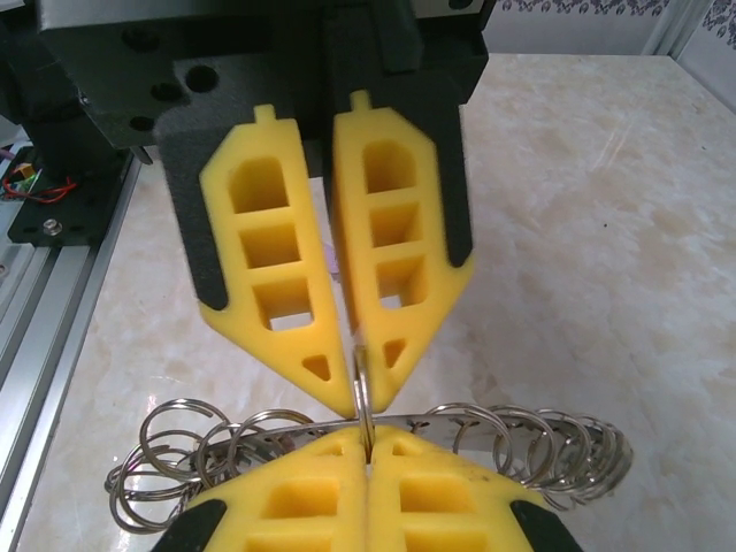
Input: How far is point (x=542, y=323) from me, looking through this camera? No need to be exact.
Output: Approx. 346 mm.
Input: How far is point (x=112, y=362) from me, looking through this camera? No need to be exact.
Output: Approx. 301 mm.
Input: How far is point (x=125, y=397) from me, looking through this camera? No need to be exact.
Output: Approx. 287 mm.
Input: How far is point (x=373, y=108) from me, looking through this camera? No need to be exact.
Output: Approx. 91 mm.
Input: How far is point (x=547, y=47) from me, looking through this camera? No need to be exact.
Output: Approx. 694 mm.
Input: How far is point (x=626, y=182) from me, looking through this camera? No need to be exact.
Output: Approx. 466 mm.
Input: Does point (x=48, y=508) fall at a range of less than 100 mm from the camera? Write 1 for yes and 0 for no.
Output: 0
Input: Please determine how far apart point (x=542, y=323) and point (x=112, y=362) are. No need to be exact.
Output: Approx. 309 mm.
